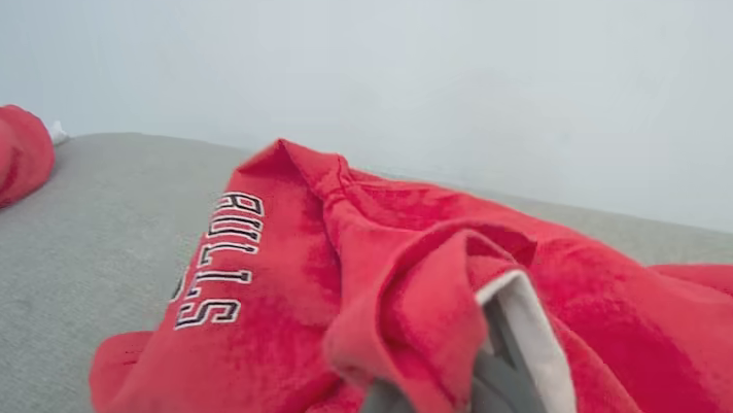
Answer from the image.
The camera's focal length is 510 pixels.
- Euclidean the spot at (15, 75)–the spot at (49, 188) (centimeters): 66.2
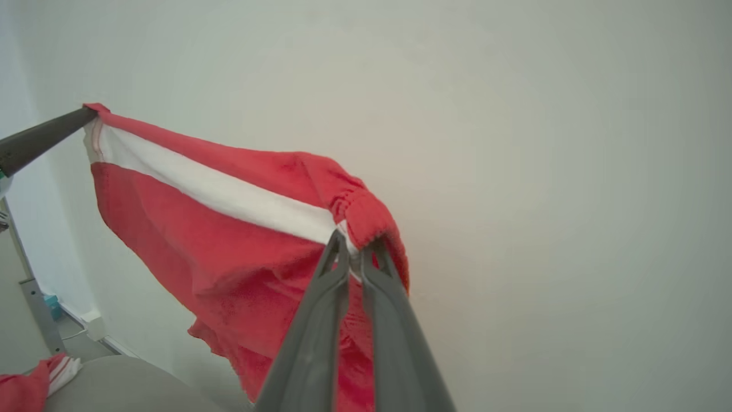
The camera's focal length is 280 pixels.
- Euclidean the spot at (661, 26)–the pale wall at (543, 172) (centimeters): 13.2
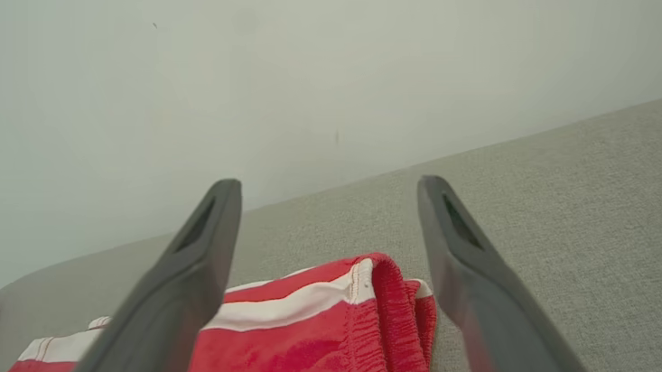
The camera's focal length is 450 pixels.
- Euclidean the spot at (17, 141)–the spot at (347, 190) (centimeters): 62.9
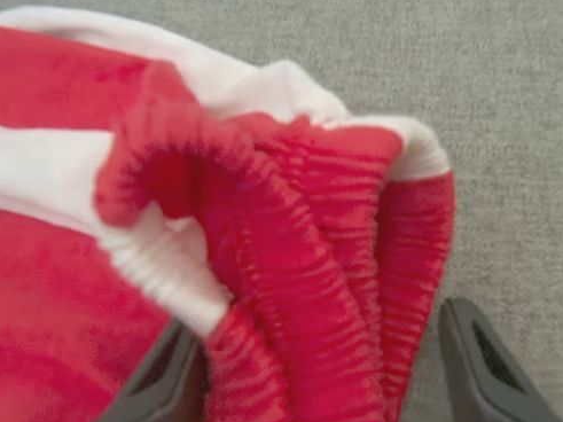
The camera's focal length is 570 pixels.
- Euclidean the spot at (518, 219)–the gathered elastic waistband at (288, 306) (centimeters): 5.0
